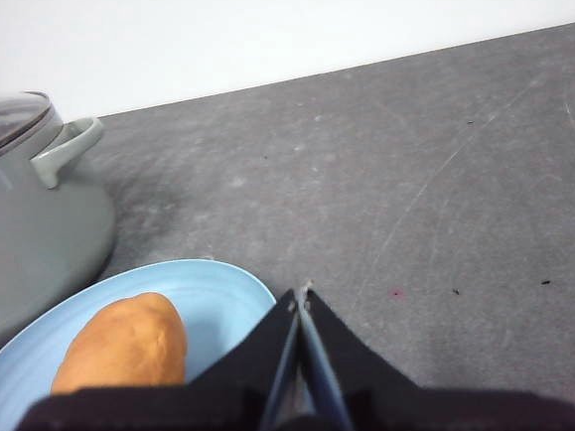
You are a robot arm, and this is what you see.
Of the potato @ <124, 346> and the spot at <241, 246>, the more distant from the viewpoint is the spot at <241, 246>.
In camera coordinates, the spot at <207, 302> has a depth of 326 millimetres.
The camera is separated from the spot at <132, 157> by 621 millimetres.
In this image, the depth of the spot at <323, 341> is roughly 96 millimetres.
Relative to the camera, the spot at <350, 422> sits at a depth of 71 millimetres.
